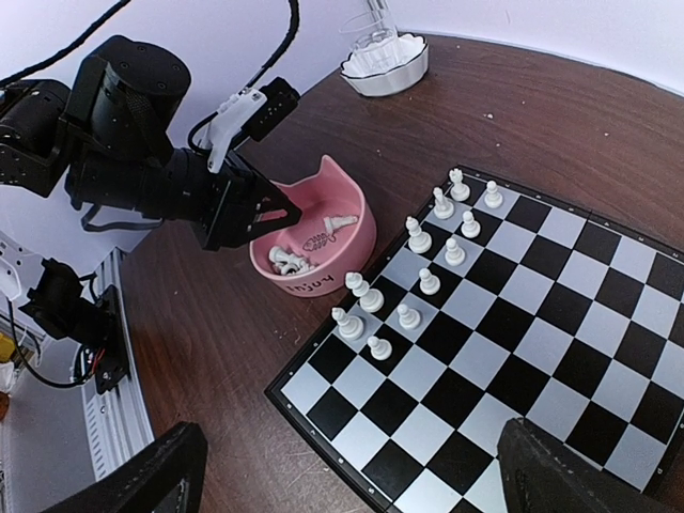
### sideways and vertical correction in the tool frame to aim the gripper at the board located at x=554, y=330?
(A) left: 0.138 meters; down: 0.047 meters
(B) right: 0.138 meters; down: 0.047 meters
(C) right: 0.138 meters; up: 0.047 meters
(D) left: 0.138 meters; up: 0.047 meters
B

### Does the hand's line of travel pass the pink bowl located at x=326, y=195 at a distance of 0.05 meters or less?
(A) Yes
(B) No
A

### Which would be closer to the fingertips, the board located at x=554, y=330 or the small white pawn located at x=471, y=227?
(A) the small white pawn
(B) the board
B

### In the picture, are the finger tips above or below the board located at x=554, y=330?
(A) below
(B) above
A

